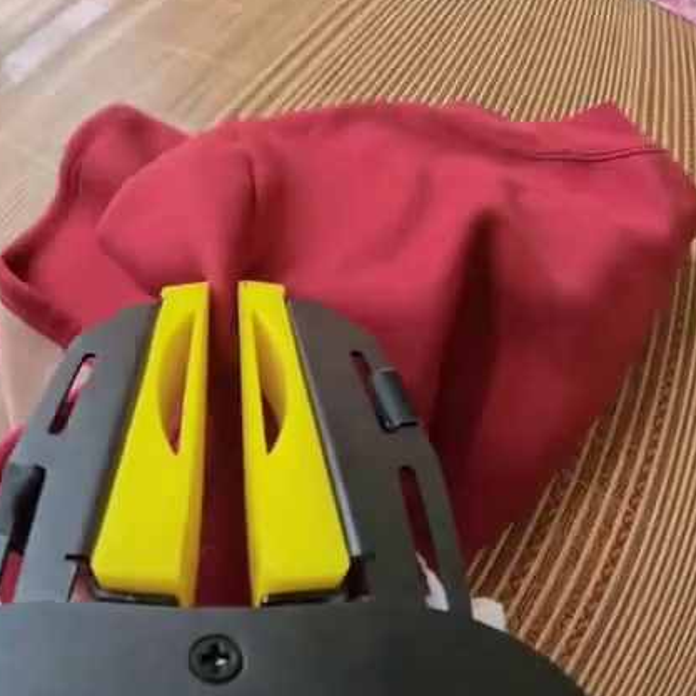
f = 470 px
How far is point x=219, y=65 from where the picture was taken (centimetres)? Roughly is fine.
The camera is 45 cm from point x=219, y=65.

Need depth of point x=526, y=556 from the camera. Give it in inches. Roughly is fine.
12 in from the camera.

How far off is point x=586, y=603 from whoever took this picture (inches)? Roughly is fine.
Close to 12 in.

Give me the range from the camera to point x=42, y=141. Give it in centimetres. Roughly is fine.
Maybe 41 cm.

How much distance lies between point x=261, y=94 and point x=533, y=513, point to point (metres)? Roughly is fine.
Estimated: 0.45 m.

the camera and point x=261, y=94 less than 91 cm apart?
yes

